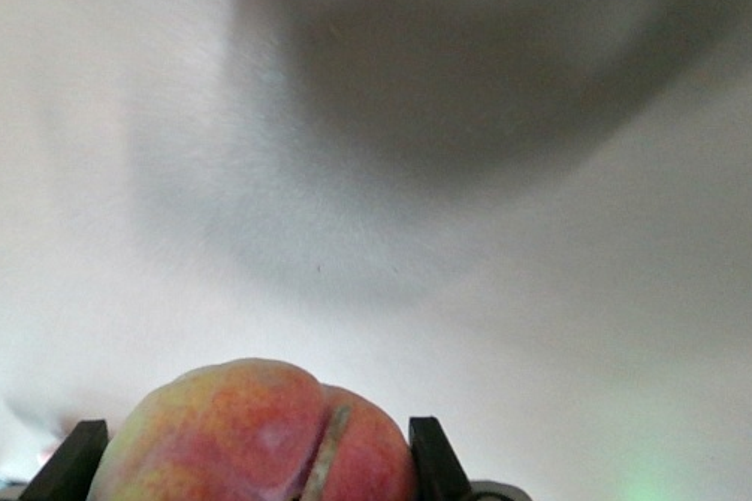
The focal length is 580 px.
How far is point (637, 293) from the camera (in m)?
0.193
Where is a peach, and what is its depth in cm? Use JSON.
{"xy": [208, 465], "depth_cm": 11.7}
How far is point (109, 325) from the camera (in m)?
0.334
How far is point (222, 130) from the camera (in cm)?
17.3
